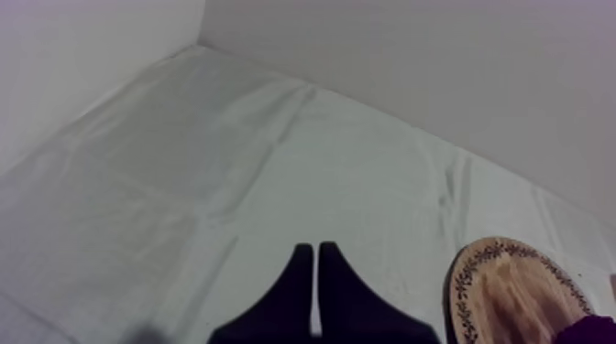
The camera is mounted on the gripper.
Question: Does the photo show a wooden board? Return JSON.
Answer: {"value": true}

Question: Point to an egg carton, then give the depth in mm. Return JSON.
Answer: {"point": null, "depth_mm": null}

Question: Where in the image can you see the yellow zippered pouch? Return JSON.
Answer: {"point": null}

